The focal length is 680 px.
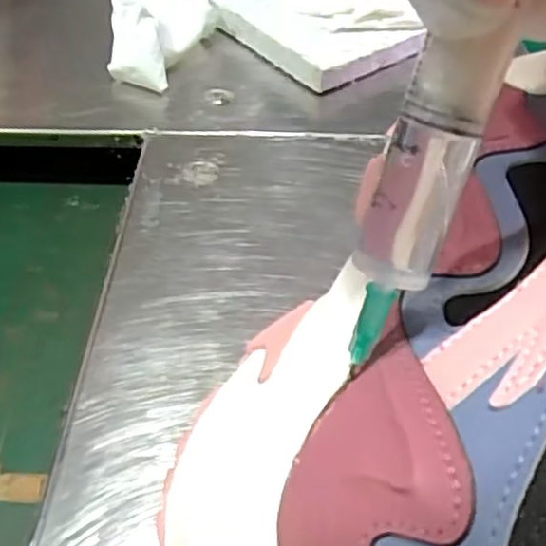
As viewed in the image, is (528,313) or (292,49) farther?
(292,49)

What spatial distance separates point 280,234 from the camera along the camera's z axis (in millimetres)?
312

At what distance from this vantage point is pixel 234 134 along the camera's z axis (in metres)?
0.366

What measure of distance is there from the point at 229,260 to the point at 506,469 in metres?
0.197

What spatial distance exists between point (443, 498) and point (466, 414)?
16 mm

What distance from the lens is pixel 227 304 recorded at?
282 millimetres

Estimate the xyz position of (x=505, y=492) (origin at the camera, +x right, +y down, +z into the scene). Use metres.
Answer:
(0.036, 0.034, 0.113)

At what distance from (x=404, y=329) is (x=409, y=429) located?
0.087 feet

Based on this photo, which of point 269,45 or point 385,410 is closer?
point 385,410

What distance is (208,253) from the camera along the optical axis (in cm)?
30.3

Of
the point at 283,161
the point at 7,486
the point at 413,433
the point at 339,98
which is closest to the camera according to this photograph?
the point at 413,433

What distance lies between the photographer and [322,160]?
1.146 ft

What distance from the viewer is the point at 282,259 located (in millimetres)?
300

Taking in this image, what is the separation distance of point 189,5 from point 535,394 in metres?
0.380

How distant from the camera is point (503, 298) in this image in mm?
143

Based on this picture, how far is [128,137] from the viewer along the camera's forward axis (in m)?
0.367

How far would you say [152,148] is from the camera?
0.353 metres

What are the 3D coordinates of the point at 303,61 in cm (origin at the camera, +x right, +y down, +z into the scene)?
(1.8, -12.6, 39.1)

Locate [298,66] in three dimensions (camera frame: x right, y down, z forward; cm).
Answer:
(1.6, -12.4, 39.7)

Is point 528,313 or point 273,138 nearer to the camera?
point 528,313

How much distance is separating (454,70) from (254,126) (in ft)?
0.845

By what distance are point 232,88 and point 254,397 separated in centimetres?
26.7

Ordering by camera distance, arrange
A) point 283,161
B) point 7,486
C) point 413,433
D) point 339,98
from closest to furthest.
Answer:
1. point 413,433
2. point 7,486
3. point 283,161
4. point 339,98
